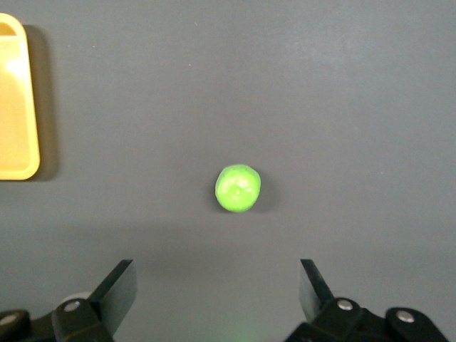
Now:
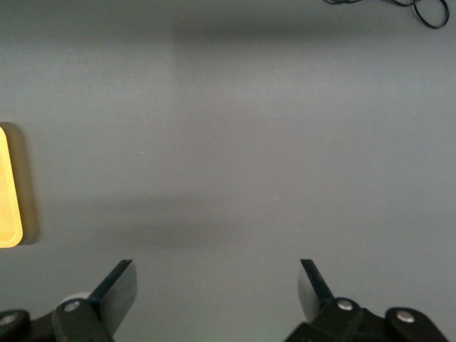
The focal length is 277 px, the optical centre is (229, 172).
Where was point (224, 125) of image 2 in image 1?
[295, 30]
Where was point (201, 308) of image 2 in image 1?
[250, 274]
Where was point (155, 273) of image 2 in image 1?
[196, 225]
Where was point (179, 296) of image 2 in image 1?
[223, 256]
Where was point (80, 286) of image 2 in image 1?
[103, 237]
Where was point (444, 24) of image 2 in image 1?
out of view
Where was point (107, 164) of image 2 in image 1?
[146, 79]
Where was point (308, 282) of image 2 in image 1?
on the gripper
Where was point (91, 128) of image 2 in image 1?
[128, 33]
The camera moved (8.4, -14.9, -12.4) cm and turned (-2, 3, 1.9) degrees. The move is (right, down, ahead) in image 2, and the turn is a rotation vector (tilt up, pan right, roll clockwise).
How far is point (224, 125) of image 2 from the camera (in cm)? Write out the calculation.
Same point in image 1: (295, 30)
Lens distortion: small
With the camera's turn undone = (295, 30) rotated by (2, -3, -1.9) degrees = (276, 17)
Shift in y = 17 - 125 = -108 px
Pixels from centre = 17 - 172 = -155 px
Depth = (focal length * move down - pixels from centre * move ahead) / shift = (277 * (-14.9) - (-155) * (-12.4)) / (-108) = (-4127.3 - 1922) / (-108) = -6049.3 / (-108) = 56.0 cm
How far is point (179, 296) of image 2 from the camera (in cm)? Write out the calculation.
Same point in image 1: (223, 256)
Lens distortion: small
With the camera's turn undone = (223, 256) rotated by (2, -3, -1.9) degrees = (211, 246)
Shift in y = 246 - 296 = -50 px
Pixels from centre = 246 - 172 = 74 px
Depth = (focal length * move down - pixels from centre * move ahead) / shift = (277 * (-14.9) - 74 * (-12.4)) / (-50) = (-4127.3 - (-917.6)) / (-50) = -3209.7 / (-50) = 64.2 cm
